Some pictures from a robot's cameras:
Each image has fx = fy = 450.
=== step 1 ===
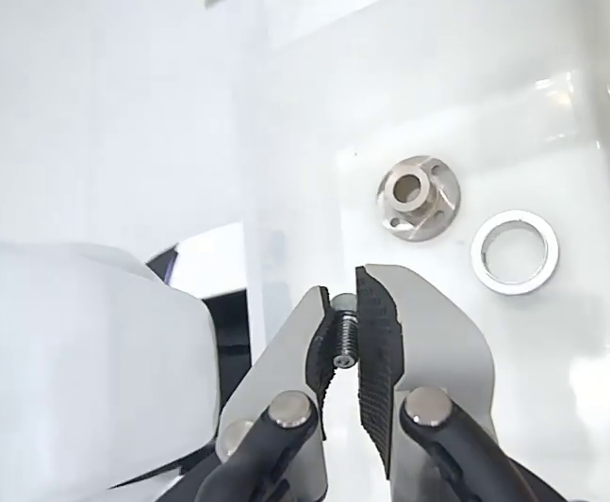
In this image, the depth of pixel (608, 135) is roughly 0.228 metres.
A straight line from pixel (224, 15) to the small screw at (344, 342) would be 1.725 metres long.
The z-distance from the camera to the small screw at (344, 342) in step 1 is 0.124 metres.
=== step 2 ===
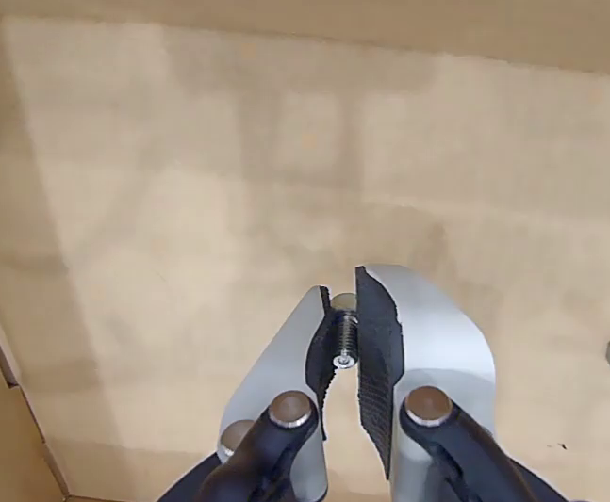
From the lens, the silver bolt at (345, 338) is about 0.124 metres away.
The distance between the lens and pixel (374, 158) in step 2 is 0.125 metres.
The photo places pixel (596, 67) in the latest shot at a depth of 0.096 metres.
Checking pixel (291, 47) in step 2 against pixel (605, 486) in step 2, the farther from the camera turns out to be pixel (605, 486) in step 2.
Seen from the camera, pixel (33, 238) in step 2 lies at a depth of 0.160 metres.
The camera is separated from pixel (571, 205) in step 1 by 0.241 metres.
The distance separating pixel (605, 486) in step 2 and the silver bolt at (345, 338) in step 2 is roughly 0.145 metres.
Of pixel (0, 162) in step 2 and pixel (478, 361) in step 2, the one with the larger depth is pixel (0, 162) in step 2.
